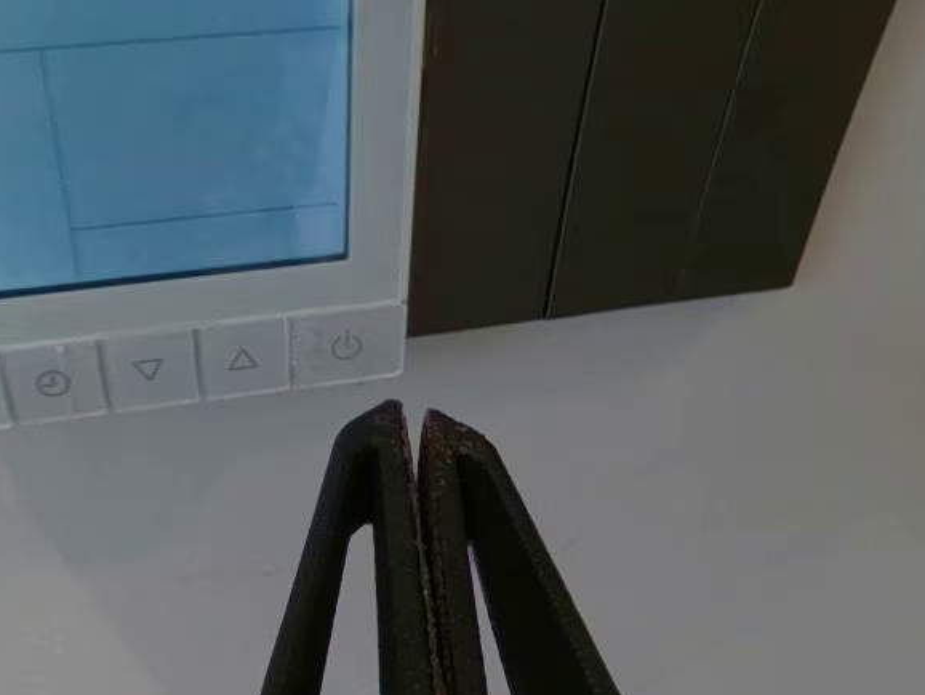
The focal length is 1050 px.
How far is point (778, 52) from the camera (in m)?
0.181
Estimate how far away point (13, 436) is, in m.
0.194
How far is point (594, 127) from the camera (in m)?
0.180
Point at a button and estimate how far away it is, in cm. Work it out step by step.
Location: (244, 351)
Endpoints: (198, 363), (287, 354)
Apparent size = √((287 − 198)² + (363 − 354)²) = 89 px
Actual size ≈ 1.6 cm
Depth = focal length × actual size ÷ apparent size = 1050 × 1.6 ÷ 89 = 18.9 cm
